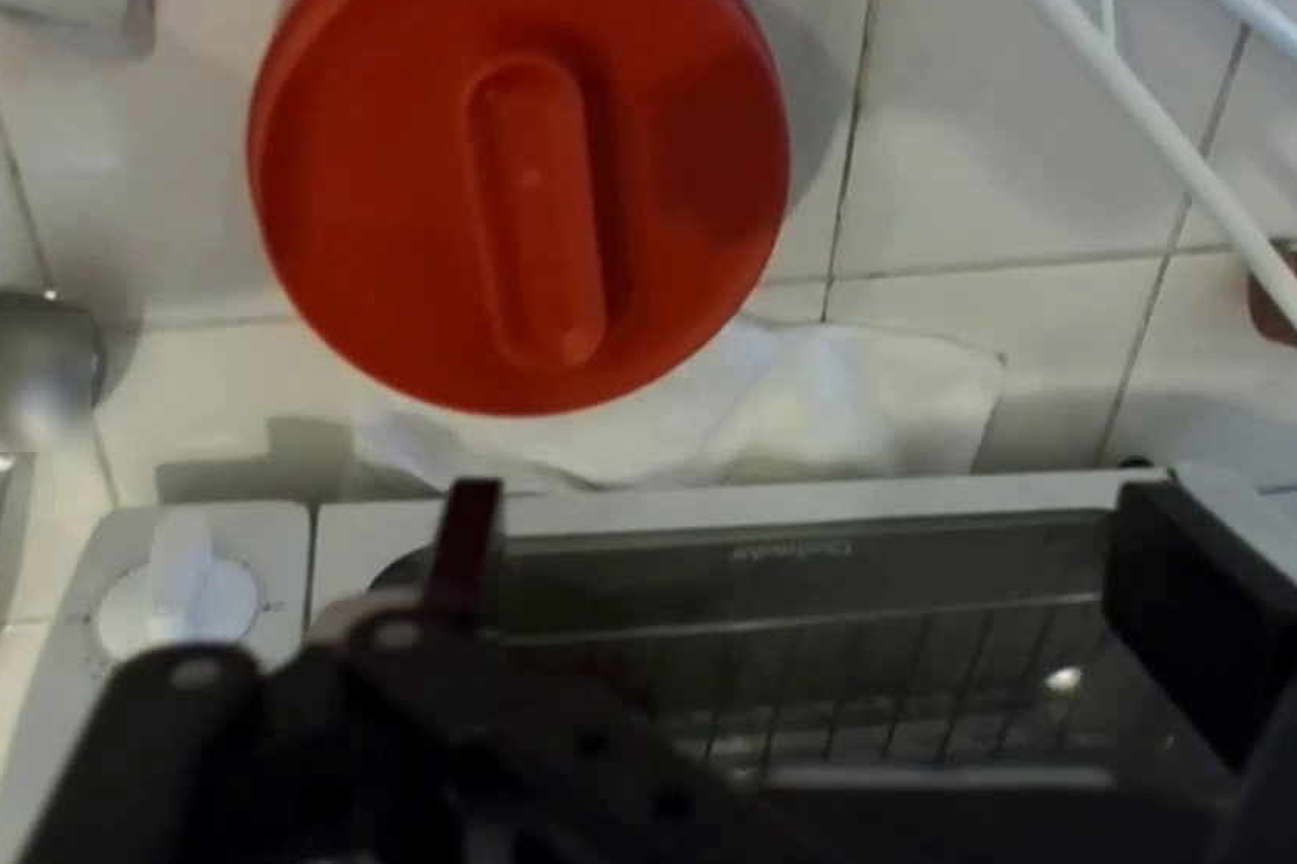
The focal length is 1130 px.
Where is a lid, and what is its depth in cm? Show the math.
Pixel: (517, 137)
Endpoints: (258, 206), (779, 96)
Apparent span = sqrt((779 - 258)^2 + (206 - 96)^2) = 532 px
Physical span ≈ 11.2 cm
Depth = focal length * physical span / apparent span = 1130 * 11.2 / 532 = 23.8 cm
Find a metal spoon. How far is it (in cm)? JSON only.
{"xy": [22, 361], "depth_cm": 29.6}
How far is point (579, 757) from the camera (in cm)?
8.9
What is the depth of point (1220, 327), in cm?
38.3
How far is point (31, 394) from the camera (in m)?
0.303
